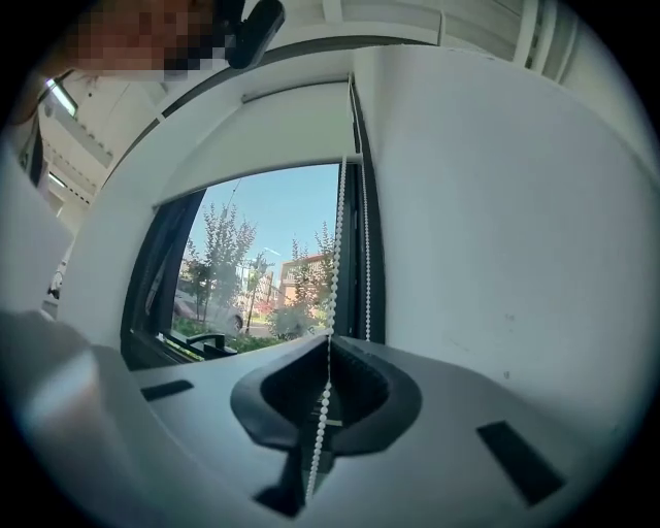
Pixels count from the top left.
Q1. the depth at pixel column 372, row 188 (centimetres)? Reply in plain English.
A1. The camera is separated from pixel column 372, row 188 by 27.7 cm.

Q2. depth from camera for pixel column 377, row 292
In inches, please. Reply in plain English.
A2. From the viewpoint of this photo, pixel column 377, row 292 is 8.3 in away.

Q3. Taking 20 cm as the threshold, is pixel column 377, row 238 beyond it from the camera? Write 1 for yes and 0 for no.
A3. 1

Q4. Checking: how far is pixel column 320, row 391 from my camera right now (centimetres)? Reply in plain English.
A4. Pixel column 320, row 391 sits 8.4 cm from the camera.

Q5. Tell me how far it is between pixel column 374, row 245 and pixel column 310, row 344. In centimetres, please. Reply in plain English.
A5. Straight-line distance, pixel column 374, row 245 to pixel column 310, row 344: 18.6 cm.

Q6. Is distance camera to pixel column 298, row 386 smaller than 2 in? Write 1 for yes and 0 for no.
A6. 0

